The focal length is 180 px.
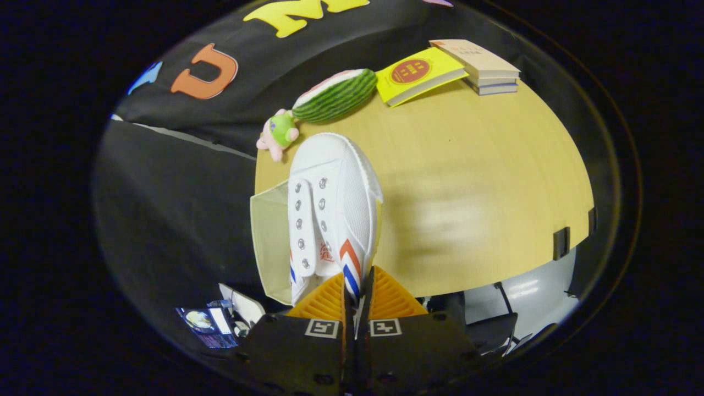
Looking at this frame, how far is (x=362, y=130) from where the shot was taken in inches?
10.39

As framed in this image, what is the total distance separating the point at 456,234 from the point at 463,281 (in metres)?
0.065

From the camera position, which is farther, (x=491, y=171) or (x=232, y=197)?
(x=232, y=197)

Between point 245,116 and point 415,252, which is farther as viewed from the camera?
point 245,116

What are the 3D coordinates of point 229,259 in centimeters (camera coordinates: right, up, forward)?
(-40.2, -21.7, 41.8)

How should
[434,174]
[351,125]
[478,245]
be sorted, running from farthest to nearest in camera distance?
[351,125]
[434,174]
[478,245]

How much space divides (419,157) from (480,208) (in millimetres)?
106

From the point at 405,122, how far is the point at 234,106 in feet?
1.489

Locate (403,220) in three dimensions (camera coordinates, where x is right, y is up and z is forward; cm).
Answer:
(5.4, -2.8, 20.2)

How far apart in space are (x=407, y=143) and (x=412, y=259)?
170 millimetres

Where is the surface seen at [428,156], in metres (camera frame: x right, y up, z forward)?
(0.091, 0.063, 0.206)

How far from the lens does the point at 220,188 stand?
45.0 cm

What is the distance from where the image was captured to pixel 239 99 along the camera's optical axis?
1.034ft

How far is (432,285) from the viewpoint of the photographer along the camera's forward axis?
165mm

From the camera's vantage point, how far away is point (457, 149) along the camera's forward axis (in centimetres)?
19.2

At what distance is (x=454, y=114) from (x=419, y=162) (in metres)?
0.120

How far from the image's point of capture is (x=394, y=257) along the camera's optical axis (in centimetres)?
19.4

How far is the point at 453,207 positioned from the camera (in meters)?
0.180

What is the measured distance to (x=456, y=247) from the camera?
16.7 centimetres

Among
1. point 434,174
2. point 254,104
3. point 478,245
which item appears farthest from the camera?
point 254,104

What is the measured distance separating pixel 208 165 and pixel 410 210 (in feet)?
2.026

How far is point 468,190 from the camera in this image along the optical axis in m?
0.176

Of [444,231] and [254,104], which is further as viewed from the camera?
[254,104]
